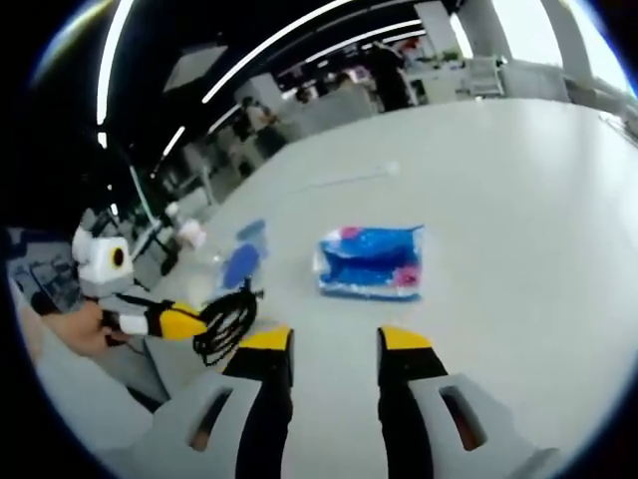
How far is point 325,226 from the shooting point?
37.4cm

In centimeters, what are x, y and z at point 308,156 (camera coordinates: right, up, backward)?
(-8.6, 29.8, -77.7)

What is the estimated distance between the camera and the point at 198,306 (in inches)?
13.95

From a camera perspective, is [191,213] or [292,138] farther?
[292,138]

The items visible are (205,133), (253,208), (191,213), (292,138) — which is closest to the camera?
(253,208)

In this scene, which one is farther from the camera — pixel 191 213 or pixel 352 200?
pixel 191 213

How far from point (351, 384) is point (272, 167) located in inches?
36.23

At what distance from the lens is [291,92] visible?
3103mm

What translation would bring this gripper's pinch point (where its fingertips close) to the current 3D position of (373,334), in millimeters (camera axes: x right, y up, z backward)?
(32, -47, -66)

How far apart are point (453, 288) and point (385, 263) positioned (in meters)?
0.084

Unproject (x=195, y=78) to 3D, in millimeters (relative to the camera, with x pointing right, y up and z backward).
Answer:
(-2321, 2664, -2322)

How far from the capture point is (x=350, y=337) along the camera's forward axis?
0.662ft

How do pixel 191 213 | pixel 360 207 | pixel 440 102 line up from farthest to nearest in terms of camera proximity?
1. pixel 440 102
2. pixel 191 213
3. pixel 360 207

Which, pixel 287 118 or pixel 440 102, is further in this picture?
pixel 287 118

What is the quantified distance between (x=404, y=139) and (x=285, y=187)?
0.375 meters

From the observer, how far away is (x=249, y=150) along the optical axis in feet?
13.231

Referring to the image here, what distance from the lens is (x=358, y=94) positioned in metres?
0.942

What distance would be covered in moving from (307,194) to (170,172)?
16.408ft

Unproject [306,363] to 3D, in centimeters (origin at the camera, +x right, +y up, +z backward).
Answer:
(-2.6, -14.1, -19.6)

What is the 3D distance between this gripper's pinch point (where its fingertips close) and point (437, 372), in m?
0.075

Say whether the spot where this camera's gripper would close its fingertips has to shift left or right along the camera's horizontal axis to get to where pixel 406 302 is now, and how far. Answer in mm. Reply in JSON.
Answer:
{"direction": "right", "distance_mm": 68}

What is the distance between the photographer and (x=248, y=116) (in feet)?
10.151

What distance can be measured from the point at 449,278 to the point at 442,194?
0.525 feet

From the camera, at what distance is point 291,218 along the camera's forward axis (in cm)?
45.3

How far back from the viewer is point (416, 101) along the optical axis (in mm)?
2384

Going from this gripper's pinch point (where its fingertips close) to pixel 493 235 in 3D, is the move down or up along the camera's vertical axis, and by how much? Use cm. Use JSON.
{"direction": "up", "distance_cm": 5.3}

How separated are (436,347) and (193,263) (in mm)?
622
